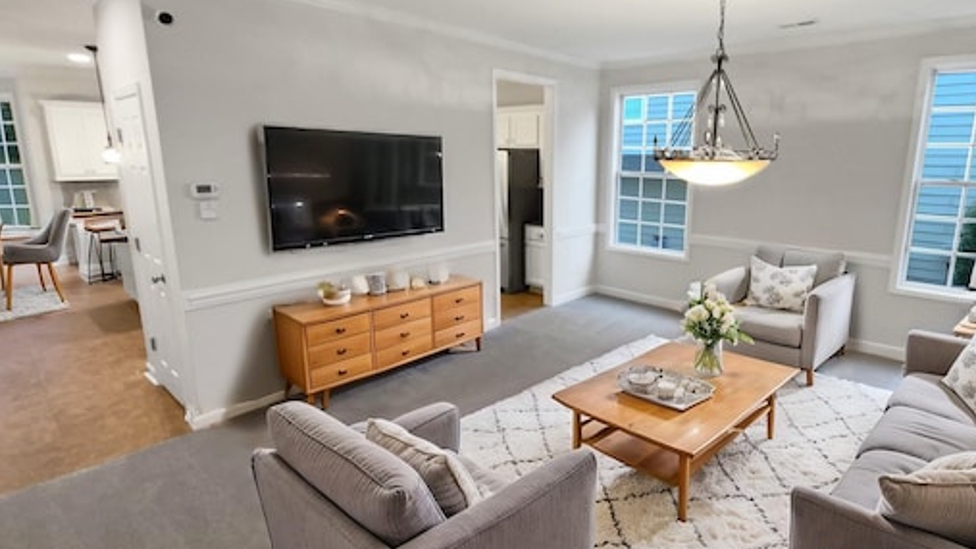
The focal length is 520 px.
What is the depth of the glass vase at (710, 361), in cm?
291.8
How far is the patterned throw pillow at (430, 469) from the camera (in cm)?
145.7
